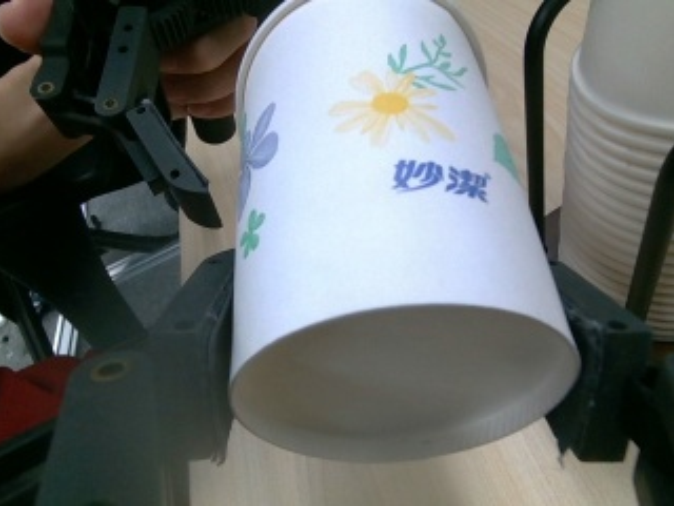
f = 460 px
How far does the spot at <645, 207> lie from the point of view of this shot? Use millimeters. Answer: About 136 millimeters.
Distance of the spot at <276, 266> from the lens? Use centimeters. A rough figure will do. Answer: About 6 centimeters.
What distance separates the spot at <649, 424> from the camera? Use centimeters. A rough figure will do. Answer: About 6 centimeters.
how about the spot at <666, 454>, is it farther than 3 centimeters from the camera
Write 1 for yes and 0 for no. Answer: 1
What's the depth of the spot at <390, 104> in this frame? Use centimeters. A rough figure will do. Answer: About 7 centimeters.
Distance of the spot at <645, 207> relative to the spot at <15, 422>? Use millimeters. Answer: About 367 millimeters.
